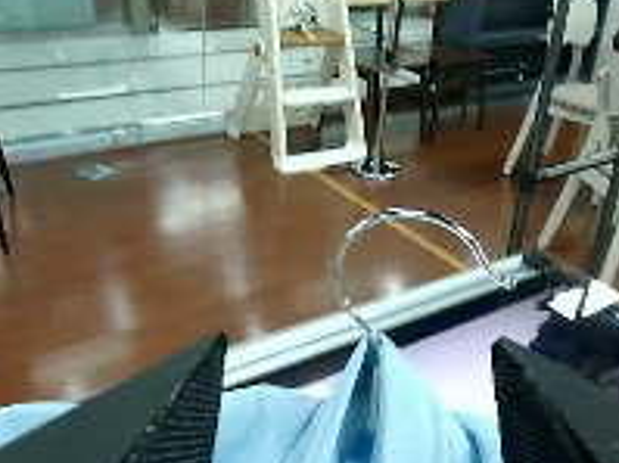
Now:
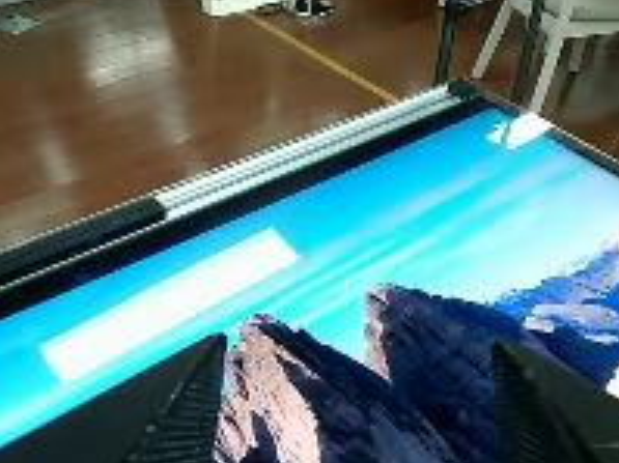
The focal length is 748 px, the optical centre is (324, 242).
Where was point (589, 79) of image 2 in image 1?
out of view
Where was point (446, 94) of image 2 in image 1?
[520, 265]
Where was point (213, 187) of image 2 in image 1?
[270, 354]
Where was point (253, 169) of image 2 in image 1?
[313, 335]
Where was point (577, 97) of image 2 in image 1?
out of view
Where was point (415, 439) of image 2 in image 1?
out of view
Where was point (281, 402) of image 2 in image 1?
out of view
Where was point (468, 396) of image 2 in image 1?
out of view
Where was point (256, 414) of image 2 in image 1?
out of view
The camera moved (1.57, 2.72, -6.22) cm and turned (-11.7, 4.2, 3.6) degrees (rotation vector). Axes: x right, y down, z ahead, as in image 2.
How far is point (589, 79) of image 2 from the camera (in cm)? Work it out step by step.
Match in image 1: out of view, so can't triangulate
Estimated depth ≈ 292.6 cm
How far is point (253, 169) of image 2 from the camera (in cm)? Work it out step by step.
Match in image 1: (313, 335)
Lens distortion: small
With the camera's turn undone = (313, 335) rotated by (11.7, -4.2, -3.6) degrees = (259, 184)
Parallax in y = 184 − 169 = 15 px
Pixels from centre = 184 − 242 = -58 px
Depth = (focal length × move down − pixels from centre × move ahead) ÷ parallax = (748 × 2.72 − (-58) × (-6.22)) ÷ 15 = (2034.56 − 360.76) ÷ 15 = 1673.8 ÷ 15 = 111.6 cm
